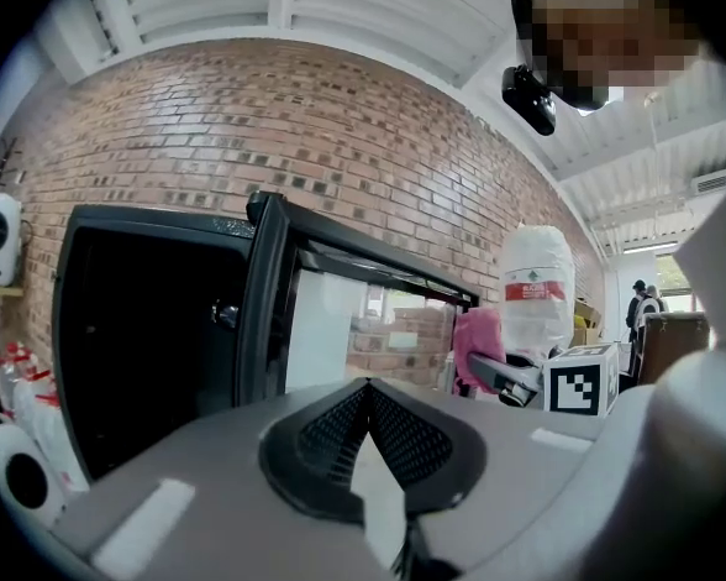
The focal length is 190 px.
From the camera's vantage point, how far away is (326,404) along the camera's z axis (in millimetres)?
71

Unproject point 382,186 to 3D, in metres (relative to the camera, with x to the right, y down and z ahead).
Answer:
(0.069, -0.385, 0.630)

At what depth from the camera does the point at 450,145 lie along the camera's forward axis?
77.0 cm

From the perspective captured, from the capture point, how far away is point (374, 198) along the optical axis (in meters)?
0.617

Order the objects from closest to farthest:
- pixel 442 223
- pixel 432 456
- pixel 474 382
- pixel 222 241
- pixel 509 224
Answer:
pixel 432 456 → pixel 222 241 → pixel 474 382 → pixel 442 223 → pixel 509 224

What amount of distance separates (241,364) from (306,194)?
0.574m

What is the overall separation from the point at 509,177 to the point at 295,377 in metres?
1.560

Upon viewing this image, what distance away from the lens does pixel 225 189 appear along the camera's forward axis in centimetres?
46.4

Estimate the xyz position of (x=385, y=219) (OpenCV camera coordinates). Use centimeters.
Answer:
(8.0, -25.0, 62.7)

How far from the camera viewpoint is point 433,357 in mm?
282

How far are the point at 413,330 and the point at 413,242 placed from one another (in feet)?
1.578

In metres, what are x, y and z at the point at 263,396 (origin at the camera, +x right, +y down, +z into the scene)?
(-0.070, 0.075, 0.113)

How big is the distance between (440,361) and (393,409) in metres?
0.253

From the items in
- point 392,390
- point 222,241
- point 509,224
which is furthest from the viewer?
point 509,224

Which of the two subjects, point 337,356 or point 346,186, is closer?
point 337,356

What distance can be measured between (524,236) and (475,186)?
50.0 centimetres

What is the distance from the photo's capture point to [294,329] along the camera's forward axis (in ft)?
0.506

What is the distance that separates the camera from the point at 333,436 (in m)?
0.070

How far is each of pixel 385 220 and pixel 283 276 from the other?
1.861ft

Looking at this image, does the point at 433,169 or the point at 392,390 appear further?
the point at 433,169

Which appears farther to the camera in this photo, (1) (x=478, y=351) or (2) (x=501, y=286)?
(2) (x=501, y=286)

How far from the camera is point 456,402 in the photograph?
6.7 cm

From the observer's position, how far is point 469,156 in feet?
2.674
